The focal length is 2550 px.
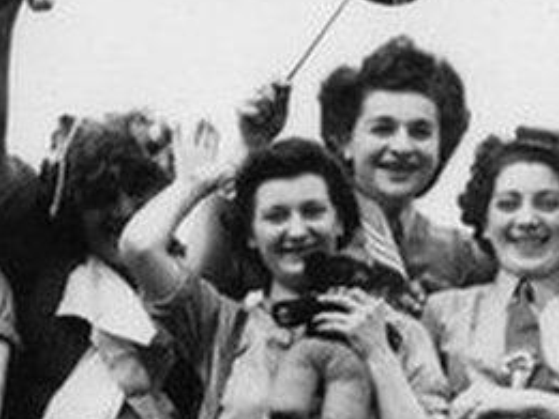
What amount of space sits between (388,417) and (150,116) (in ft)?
2.89

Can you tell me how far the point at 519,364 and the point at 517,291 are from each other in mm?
161

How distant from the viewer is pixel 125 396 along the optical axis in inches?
166

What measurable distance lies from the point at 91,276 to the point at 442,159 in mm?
673

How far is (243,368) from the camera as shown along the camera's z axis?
13.5ft

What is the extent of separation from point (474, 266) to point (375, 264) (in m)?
0.32

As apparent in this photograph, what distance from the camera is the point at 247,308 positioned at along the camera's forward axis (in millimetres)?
4169

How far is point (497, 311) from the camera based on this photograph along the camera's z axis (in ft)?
13.9

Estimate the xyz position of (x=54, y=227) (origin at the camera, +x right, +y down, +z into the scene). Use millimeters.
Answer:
(-395, 32, 4471)

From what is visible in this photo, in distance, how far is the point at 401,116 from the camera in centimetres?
447

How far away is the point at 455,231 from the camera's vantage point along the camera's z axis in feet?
15.0

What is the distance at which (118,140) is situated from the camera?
4457 mm

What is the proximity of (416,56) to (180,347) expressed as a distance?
755 mm

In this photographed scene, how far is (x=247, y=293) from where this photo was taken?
431cm

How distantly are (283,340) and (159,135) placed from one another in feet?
1.92

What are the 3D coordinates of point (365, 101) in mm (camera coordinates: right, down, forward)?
(151, -190, 4502)

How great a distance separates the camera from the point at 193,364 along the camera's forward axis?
4.16m

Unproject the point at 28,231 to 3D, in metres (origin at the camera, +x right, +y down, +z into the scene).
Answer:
(-0.44, 0.04, 4.46)
